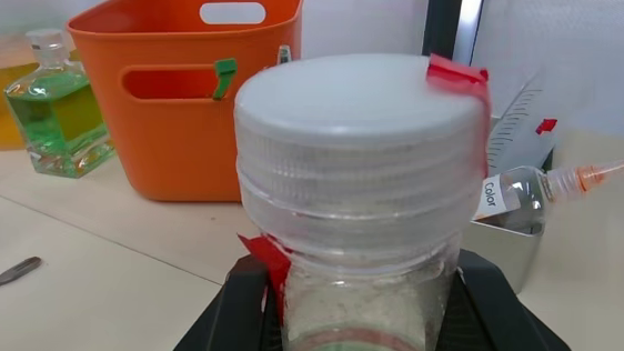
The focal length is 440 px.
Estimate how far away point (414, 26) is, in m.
0.653
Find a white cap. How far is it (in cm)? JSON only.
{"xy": [359, 159], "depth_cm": 5.5}
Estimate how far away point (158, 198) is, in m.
0.383
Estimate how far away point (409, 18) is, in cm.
65.2
